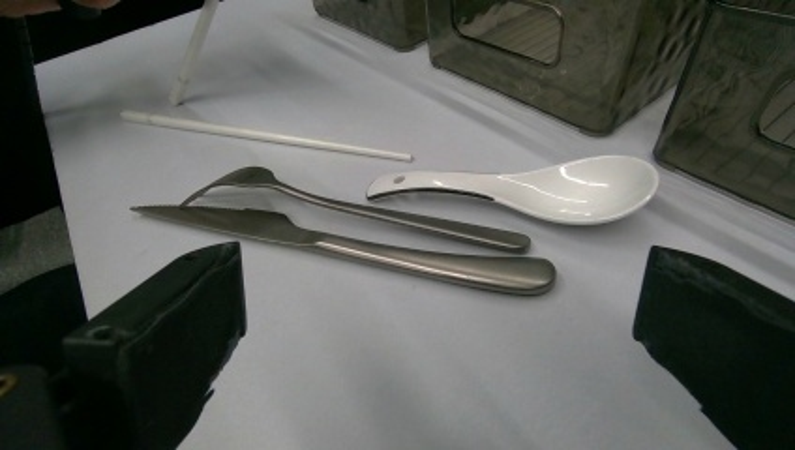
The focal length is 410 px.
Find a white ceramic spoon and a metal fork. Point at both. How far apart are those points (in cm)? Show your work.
White ceramic spoon: at (542, 188), depth: about 19.2 cm
Metal fork: at (357, 212), depth: about 20.6 cm
Difference across the image: about 8.9 cm
Depth difference = 20.6 - 19.2 = 1.4 cm
Total distance = sqrt(difference across the image^2 + depth difference^2) = sqrt(8.9^2 + 1.4^2) = 9.0 cm
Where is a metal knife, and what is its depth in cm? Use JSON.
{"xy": [375, 248], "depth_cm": 18.8}
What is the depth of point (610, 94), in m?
0.208
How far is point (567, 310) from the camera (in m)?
0.159
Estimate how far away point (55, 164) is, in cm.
29.6
